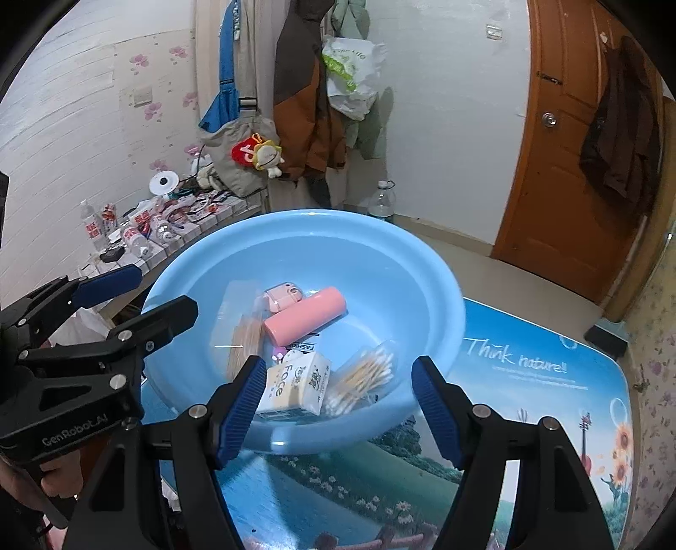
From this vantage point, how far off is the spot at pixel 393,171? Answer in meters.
Close to 1.380 m.
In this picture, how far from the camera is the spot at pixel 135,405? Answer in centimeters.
The depth is 6.5 cm.
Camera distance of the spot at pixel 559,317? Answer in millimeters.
996 mm from the camera.
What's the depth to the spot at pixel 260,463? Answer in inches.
Looks like 6.5 in.
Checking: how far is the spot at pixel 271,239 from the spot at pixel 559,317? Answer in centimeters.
Roughly 145.3 cm in a straight line.
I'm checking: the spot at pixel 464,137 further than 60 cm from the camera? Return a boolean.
true
